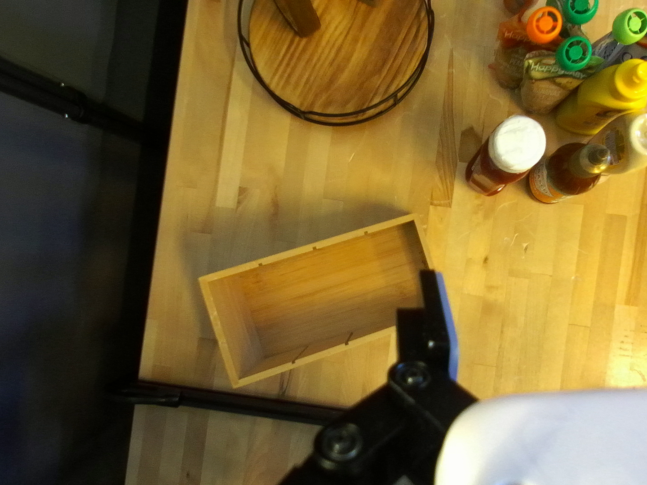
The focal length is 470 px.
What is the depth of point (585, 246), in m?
0.610
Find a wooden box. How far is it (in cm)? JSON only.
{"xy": [300, 303], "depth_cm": 61.5}
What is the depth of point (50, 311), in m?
0.654
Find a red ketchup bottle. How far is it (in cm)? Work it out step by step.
Pixel: (510, 152)
Edges: (487, 139), (526, 174)
Size in pixels = sqrt((526 - 487)^2 + (174 - 139)^2) = 52 px
Actual size ≈ 5.2 cm
Distance = focal length * actual size / size in pixels = 470 * 5.2 / 52 = 47.0 cm
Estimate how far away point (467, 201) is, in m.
0.616
